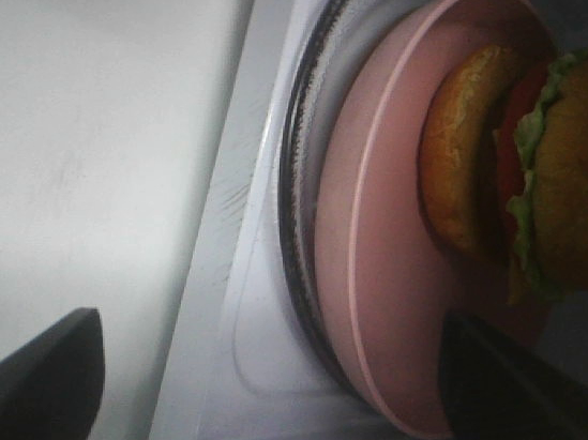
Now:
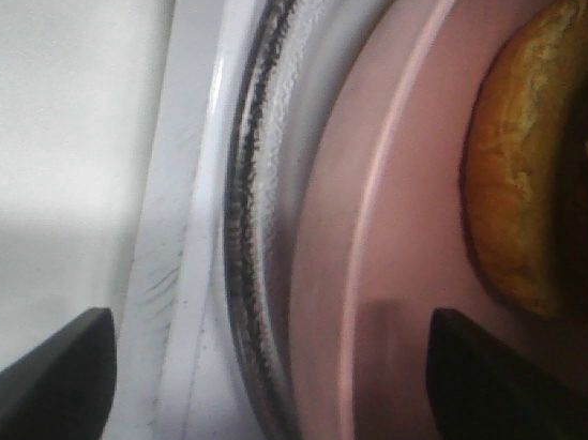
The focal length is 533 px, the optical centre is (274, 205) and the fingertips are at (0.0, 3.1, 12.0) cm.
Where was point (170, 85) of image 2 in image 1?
[245, 67]
